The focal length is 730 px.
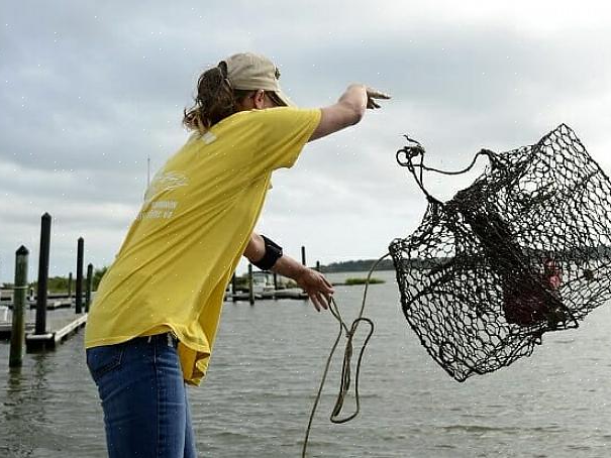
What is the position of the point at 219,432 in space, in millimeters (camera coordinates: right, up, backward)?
(-1234, -2923, -10433)

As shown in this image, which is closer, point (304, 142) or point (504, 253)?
point (304, 142)

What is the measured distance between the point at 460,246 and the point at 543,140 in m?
0.70

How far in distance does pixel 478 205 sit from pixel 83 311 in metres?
38.6

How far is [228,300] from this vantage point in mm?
52968

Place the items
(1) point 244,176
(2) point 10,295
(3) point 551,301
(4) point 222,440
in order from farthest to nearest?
(2) point 10,295
(4) point 222,440
(3) point 551,301
(1) point 244,176

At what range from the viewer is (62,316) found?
33.7 meters

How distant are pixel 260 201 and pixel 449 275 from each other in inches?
48.2

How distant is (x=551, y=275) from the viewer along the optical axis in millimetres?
3350

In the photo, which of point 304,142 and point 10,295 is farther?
point 10,295

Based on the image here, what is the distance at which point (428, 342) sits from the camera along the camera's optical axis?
11.6ft

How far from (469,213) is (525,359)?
53.1ft

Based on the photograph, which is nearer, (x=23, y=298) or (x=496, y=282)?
(x=496, y=282)

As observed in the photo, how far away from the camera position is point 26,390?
1411 centimetres

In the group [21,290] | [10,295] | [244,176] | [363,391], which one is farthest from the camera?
[10,295]

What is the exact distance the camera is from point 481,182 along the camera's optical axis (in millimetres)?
3453

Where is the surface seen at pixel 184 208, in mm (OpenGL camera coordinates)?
(-408, 70, -2441)

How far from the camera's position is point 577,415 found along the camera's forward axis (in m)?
11.8

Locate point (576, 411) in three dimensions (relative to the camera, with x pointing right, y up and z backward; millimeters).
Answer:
(4457, -3004, -12163)

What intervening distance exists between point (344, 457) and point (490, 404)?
4.45 metres

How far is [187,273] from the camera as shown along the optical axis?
2402 millimetres

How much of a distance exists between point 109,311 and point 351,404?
10837mm

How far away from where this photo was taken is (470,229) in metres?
3.23
